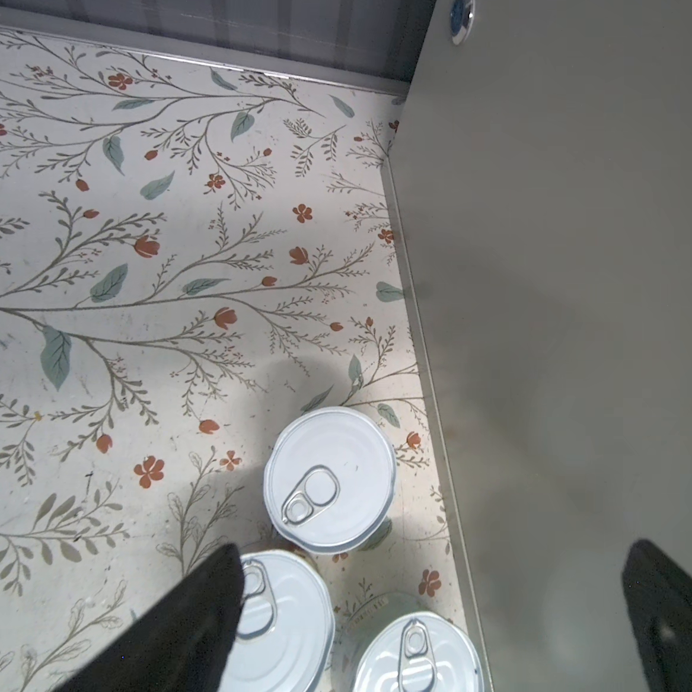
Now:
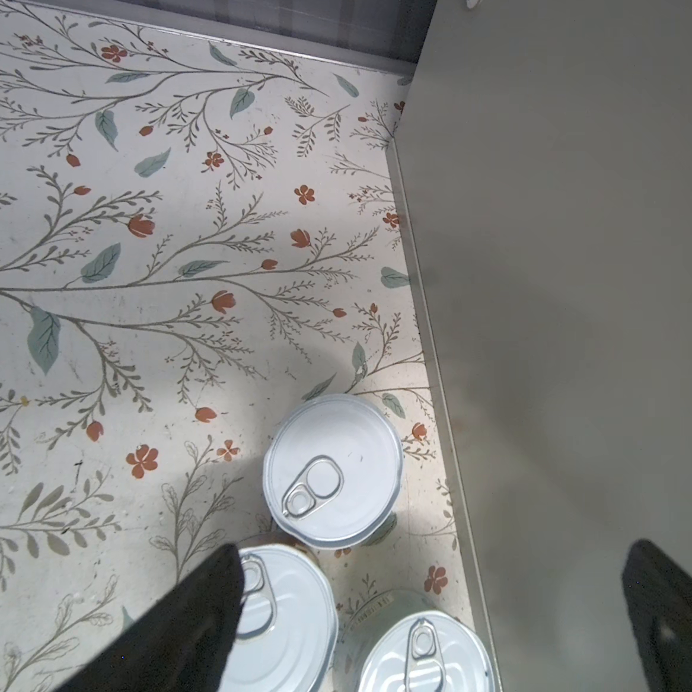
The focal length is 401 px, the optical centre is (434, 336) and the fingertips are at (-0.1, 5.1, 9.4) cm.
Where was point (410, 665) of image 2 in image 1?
[403, 663]
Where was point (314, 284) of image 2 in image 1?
[312, 300]
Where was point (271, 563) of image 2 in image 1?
[272, 568]
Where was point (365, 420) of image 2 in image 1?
[360, 430]
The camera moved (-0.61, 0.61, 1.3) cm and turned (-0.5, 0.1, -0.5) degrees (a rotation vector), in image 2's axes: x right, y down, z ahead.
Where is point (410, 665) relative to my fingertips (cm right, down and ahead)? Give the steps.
In image 1: (403, 663)
Lens distortion: small
Without the rotation = (403, 663) rotated by (0.5, -0.1, 0.5) degrees = (400, 657)
Shift in x = 400 - 410 = -10 px
Pixels from centre = 400 - 434 = -34 px
Depth = (focal length · move right - pixels from centre · move ahead) / shift = (401 · (-0.61) - (-34) · 1.3) / (-10) = (-244.61 - (-44.2)) / (-10) = -200.41 / (-10) = 20.0 cm
Right of the camera ≈ -1.2 cm
Down from the camera ≈ 15.4 cm
Offset = (right, down, depth) - fingertips = (-1.2, 15.4, 20.0) - (-0.1, 5.1, 9.4) = (-1.1, 10.3, 10.6) cm
Would closing now pinch that exact spot? no
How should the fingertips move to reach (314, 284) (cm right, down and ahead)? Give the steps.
In image 1: (312, 300)
Lens distortion: small, but non-square pixels can throw off triangulation
Depth ≈ 31.0 cm
Right of the camera ≈ -9.3 cm
Down from the camera ≈ -3.7 cm
Offset = (right, down, depth) - fingertips = (-9.3, -3.7, 31.0) - (-0.1, 5.1, 9.4) = (-9.2, -8.8, 21.6) cm
Would closing now pinch that exact spot? no
